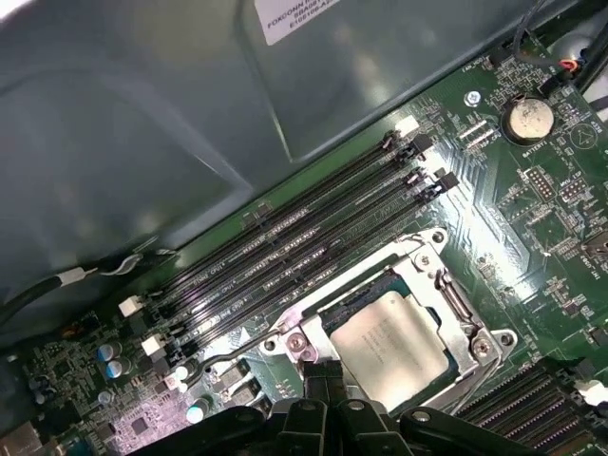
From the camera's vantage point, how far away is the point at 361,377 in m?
0.17

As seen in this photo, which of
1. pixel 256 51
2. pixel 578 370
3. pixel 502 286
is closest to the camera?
pixel 256 51

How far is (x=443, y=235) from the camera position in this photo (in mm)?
177

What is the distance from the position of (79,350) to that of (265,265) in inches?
4.02

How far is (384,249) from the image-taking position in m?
0.18

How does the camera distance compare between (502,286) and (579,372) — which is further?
(502,286)

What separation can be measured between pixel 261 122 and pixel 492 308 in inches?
5.29

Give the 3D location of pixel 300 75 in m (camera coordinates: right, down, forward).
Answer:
(0.000, -0.044, 0.105)

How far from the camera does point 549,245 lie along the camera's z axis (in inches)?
6.85

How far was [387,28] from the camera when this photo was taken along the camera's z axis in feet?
0.36

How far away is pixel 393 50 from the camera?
12.7 centimetres

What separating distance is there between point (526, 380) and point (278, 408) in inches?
4.71

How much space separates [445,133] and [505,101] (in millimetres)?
33

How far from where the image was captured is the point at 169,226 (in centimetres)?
16.7

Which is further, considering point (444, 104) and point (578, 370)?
point (444, 104)

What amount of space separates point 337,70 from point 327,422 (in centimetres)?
10.5

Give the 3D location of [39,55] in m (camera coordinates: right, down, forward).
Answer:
(-0.040, -0.027, 0.056)

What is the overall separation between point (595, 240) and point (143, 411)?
0.23 metres

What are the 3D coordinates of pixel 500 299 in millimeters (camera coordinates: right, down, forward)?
(92, 31, 173)

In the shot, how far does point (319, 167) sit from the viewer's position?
7.18 inches

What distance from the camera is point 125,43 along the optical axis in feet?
0.20

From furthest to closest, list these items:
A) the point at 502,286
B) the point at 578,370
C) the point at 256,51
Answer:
1. the point at 502,286
2. the point at 578,370
3. the point at 256,51

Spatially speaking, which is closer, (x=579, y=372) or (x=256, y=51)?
(x=256, y=51)
